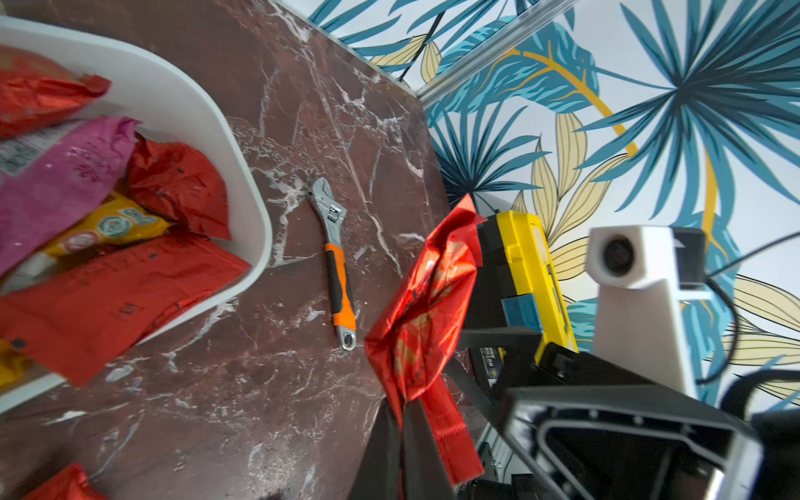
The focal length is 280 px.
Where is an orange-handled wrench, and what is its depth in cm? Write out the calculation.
Location: (331, 212)
Edge pixels: (323, 177), (354, 346)
Size in pixels = sqrt((354 - 323)^2 + (346 - 177)^2) = 172 px
True size ≈ 20.1 cm
Depth = focal length * true size / size in pixels = 280 * 20.1 / 172 = 32.7 cm
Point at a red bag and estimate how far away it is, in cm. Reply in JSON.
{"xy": [73, 320], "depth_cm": 12.6}
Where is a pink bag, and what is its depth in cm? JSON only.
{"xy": [93, 150], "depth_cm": 16.2}
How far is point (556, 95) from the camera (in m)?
0.60
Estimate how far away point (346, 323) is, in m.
0.33
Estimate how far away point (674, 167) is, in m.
0.51
